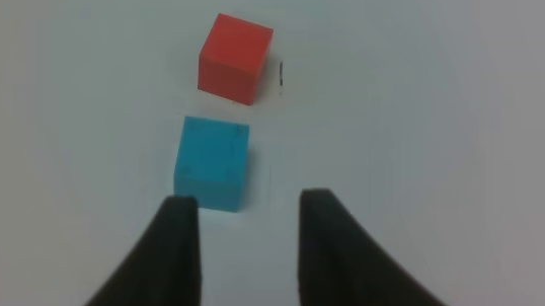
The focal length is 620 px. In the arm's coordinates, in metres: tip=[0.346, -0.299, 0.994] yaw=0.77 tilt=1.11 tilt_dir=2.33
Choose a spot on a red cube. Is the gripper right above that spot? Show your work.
Red cube: at (235, 56)
Going straight down, the gripper lands: below the image
Gap right in the image ≈ 0.019 m
Gap up in the image ≈ 0.213 m
Image right, in the arm's axes = (cos(yaw), sin(yaw)) = (cos(0.77), sin(0.77)) = (0.718, 0.696)
Image up, in the arm's axes = (-sin(yaw), cos(yaw)) = (-0.696, 0.718)
Move = gap right · image right + gap up · image up = 0.019 · (0.718, 0.696) + 0.213 · (-0.696, 0.718) = (-0.135, 0.166) m
New position = tip + move = (0.346, -0.299) + (-0.135, 0.166) = (0.211, -0.133) m
Distance to move = √((-0.135)² + 0.166²) = 0.214 m
Lined up (within 0.02 m)? 0.214 ≥ 0.02, so no
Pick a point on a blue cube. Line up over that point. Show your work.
Blue cube: at (212, 163)
Going straight down, the gripper lands: below the image
Gap right in the image ≈ 0.003 m
Gap up in the image ≈ 0.138 m
Image right, in the arm's axes = (cos(yaw), sin(yaw)) = (cos(0.77), sin(0.77)) = (0.718, 0.696)
Image up, in the arm's axes = (-sin(yaw), cos(yaw)) = (-0.696, 0.718)
Move = gap right · image right + gap up · image up = 0.003 · (0.718, 0.696) + 0.138 · (-0.696, 0.718) = (-0.094, 0.101) m
New position = tip + move = (0.346, -0.299) + (-0.094, 0.101) = (0.252, -0.198) m
Distance to move = √((-0.094)² + 0.101²) = 0.138 m
Lined up already (within 0.02 m)? 0.138 ≥ 0.02, so no
